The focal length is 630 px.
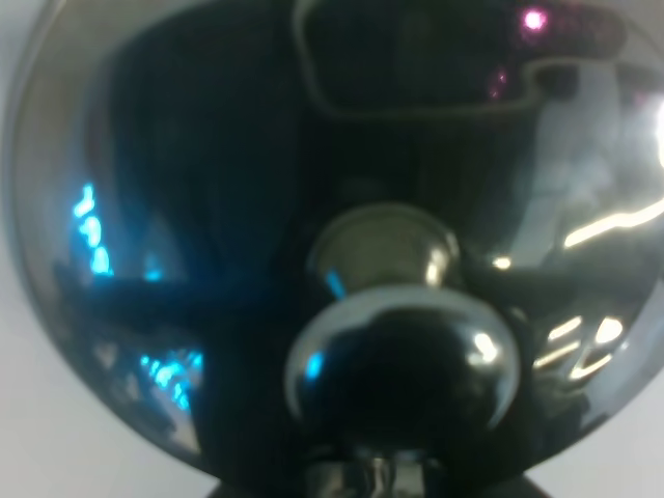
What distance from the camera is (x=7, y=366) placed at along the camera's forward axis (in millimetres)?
175

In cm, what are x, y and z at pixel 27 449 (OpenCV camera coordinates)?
(-8.9, 5.8, 18.5)

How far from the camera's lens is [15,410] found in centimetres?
18.0

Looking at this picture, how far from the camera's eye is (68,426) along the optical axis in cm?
18.3

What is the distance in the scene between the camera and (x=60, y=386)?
17.8 cm

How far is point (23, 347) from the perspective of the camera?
0.567ft

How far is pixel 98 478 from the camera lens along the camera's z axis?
19.1 centimetres

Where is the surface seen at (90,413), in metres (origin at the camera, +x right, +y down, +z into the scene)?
(-0.069, 0.047, 0.182)

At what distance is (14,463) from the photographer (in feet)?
0.61

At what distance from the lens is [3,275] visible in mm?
163

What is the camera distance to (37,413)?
0.593 feet

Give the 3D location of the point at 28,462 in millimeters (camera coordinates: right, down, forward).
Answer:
(-90, 62, 187)
